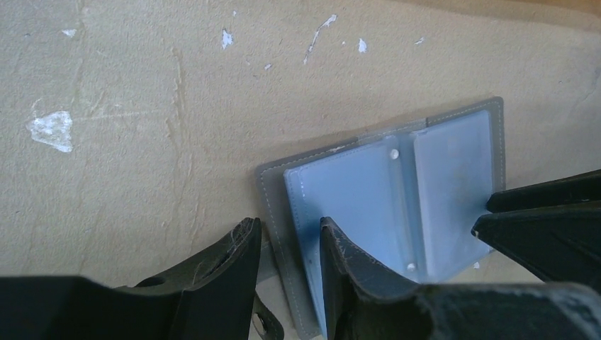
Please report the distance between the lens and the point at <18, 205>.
12.8 centimetres.
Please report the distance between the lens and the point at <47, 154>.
12.9 centimetres.
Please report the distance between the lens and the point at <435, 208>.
18.0 centimetres.
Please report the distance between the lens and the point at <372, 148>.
16.5 centimetres.
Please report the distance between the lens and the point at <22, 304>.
3.1 centimetres.
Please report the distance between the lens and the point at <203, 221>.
15.1 centimetres.
